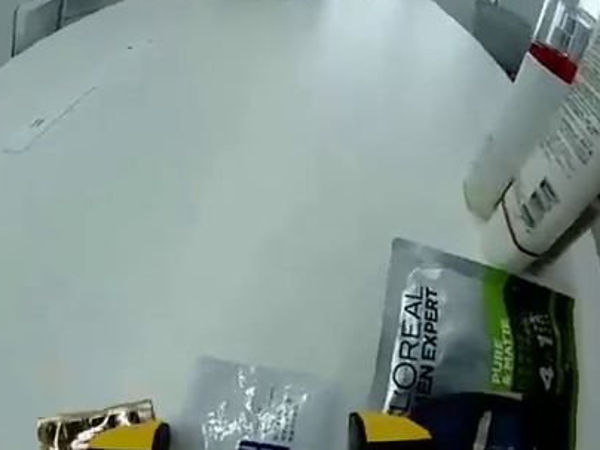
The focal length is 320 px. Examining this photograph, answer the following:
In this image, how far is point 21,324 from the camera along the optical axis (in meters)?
0.116

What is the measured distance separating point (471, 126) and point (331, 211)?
0.711 feet

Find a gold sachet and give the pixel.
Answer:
(88, 432)

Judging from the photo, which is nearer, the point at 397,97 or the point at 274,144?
the point at 274,144

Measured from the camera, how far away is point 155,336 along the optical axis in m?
0.126

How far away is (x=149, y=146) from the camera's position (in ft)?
0.692

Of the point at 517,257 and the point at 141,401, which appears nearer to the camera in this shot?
the point at 141,401

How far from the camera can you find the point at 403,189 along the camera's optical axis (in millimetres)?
204

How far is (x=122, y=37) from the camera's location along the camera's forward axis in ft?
1.358

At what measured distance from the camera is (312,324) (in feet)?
0.458

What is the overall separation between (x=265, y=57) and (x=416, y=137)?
197mm

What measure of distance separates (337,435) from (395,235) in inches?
4.46

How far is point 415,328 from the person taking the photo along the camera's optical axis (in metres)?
0.142

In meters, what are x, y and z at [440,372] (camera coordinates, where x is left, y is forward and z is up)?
(-0.070, 0.128, -0.066)

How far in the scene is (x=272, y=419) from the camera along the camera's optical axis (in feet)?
0.363

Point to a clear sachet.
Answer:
[250,437]

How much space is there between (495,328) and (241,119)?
226 millimetres

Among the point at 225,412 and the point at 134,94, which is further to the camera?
the point at 134,94

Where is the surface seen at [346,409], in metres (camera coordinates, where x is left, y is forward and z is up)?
(-0.022, 0.116, -0.077)
